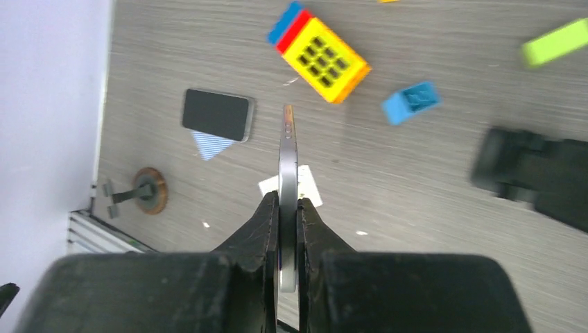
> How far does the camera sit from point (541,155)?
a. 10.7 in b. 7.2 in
a
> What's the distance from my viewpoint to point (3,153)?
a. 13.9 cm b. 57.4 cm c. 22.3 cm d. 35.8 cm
b
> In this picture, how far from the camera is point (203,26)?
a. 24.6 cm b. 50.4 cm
b
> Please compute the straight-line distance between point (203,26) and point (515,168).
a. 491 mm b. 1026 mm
a
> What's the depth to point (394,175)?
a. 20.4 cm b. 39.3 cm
b
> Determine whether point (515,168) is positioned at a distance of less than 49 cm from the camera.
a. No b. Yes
b
